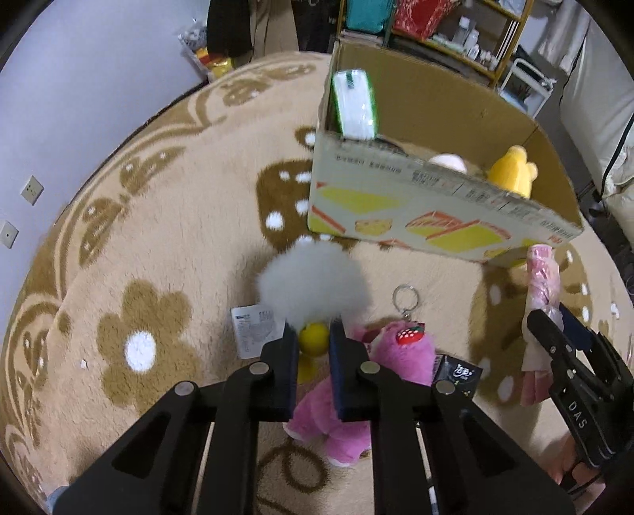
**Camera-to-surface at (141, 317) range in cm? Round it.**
17 cm.

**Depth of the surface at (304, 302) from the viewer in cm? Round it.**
11 cm.

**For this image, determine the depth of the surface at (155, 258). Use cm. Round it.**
19 cm.

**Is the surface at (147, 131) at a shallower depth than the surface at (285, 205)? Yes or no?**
No.

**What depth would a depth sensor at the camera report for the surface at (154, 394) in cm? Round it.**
14 cm.

